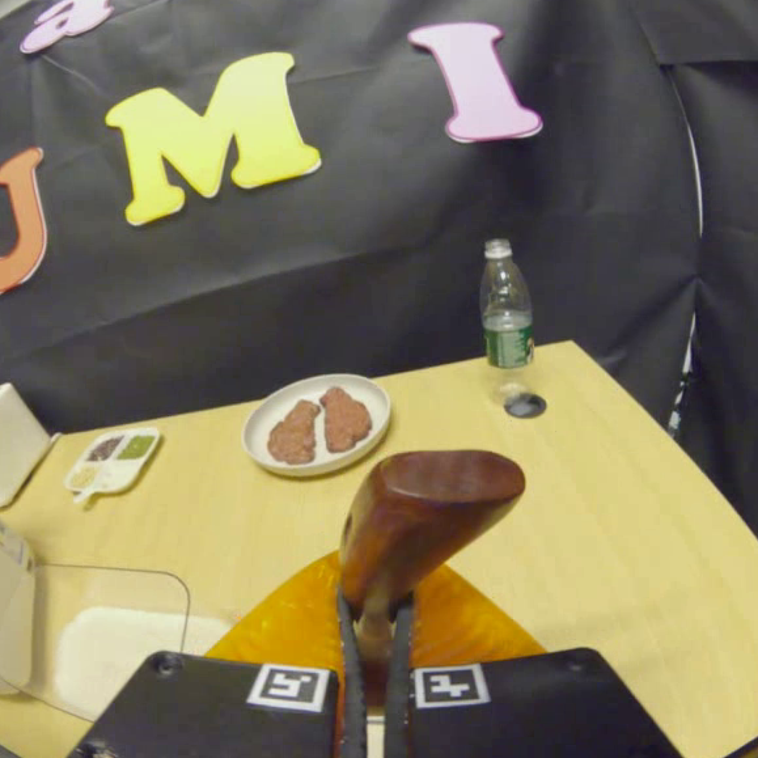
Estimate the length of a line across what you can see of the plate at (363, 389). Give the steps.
Physical size ≈ 20.6 cm
Edge pixels: (244, 447), (388, 404)
Apparent size = √((388 − 244)² + (447 − 404)²) = 150 px
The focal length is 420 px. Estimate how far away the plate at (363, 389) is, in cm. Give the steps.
Depth = focal length × physical size / apparent size = 420 × 20.6 / 150 = 57.7 cm
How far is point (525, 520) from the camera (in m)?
0.356
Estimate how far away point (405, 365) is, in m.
0.771
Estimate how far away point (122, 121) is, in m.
0.517
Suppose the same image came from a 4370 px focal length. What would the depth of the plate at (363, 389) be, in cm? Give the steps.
Depth = focal length × physical size / apparent size = 4370 × 20.6 / 150 = 600.1 cm
